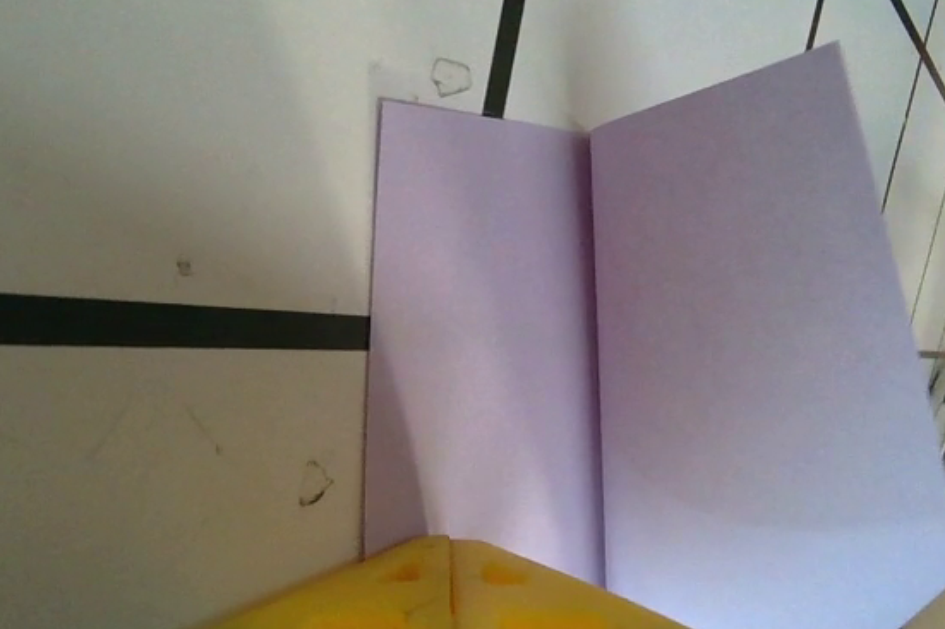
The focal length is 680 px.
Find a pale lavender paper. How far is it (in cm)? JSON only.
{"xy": [791, 323], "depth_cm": 8.6}
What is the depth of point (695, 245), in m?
0.089
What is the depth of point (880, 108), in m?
0.198
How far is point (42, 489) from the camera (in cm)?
5.5
